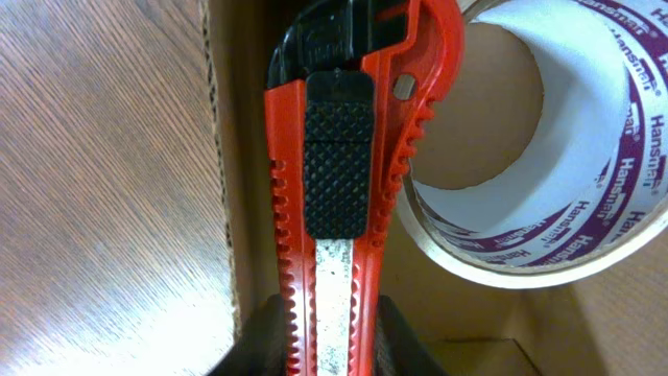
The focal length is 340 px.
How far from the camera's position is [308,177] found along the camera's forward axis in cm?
7.0

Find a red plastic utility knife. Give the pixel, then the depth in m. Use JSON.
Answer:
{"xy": [344, 179], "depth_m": 0.070}

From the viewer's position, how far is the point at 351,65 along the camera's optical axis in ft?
0.217

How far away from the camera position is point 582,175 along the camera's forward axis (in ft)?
0.398

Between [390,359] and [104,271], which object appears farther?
[104,271]

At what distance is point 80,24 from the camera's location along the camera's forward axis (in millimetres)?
143

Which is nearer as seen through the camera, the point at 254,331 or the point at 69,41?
the point at 254,331

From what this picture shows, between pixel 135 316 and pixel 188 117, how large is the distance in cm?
12.1

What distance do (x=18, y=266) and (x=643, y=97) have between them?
28.0 centimetres

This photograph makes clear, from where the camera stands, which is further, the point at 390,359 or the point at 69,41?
the point at 69,41

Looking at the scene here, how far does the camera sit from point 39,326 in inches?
7.53

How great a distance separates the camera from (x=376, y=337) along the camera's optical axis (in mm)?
78

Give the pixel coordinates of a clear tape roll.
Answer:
(522, 157)

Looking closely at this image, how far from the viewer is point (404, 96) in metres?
0.070

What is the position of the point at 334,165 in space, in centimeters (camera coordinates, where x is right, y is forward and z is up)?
(0.1, 6.9, 0.4)

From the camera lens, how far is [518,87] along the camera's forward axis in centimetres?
15.7

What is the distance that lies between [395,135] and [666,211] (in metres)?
0.082

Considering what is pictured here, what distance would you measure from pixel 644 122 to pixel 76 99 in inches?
8.56

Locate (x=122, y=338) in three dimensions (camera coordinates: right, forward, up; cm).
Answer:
(-12.2, 19.6, -8.9)
